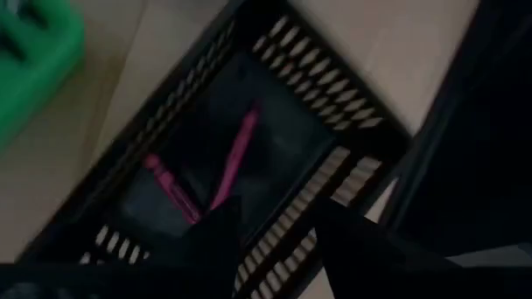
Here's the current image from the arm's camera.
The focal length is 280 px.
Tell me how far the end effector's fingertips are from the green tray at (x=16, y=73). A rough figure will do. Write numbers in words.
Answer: six inches
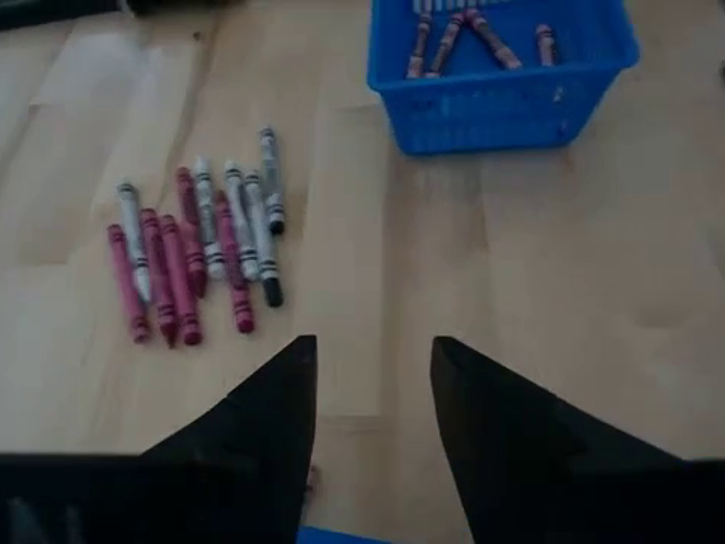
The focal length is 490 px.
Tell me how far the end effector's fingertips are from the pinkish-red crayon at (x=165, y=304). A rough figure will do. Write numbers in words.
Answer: six inches
